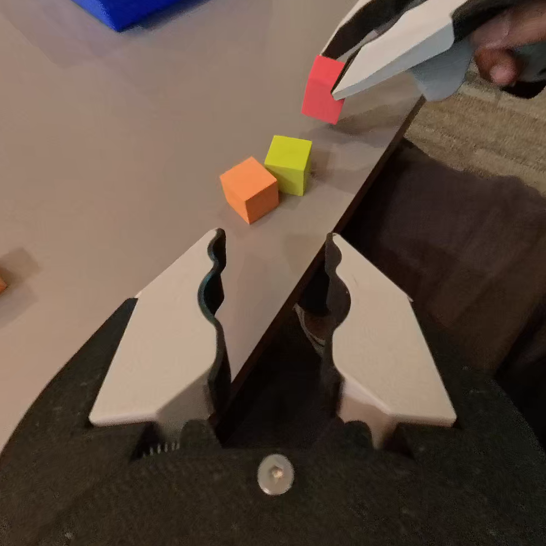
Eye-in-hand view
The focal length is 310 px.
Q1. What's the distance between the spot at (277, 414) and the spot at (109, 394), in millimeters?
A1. Going straight from the spot at (277, 414) to the spot at (109, 394) covers 134 millimeters.

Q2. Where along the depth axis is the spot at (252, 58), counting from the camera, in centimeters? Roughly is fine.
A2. In camera coordinates, the spot at (252, 58) has a depth of 27 centimeters.

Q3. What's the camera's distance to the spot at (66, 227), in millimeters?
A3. Looking through the camera, the spot at (66, 227) is about 210 millimeters away.

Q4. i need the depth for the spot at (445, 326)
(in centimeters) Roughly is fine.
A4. In camera coordinates, the spot at (445, 326) has a depth of 21 centimeters.

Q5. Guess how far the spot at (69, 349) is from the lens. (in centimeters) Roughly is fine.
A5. Measured from the camera, the spot at (69, 349) is 18 centimeters away.

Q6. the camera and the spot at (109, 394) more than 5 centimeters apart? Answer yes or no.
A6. Yes

